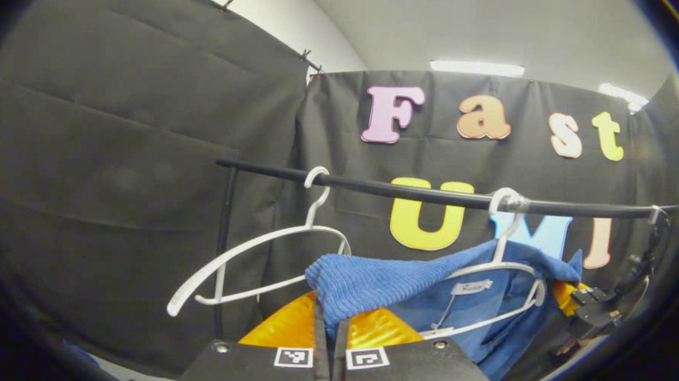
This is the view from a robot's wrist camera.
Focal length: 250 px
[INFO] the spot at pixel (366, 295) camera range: 12.0 centimeters.
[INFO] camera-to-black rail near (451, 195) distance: 27.1 centimeters.
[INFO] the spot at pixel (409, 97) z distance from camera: 107.8 centimeters.
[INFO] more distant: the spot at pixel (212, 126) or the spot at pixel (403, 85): The spot at pixel (403, 85).
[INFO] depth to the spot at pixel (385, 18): 173.5 centimeters.
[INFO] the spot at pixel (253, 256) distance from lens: 104.3 centimeters.
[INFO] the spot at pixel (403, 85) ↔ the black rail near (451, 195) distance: 106.2 centimeters.
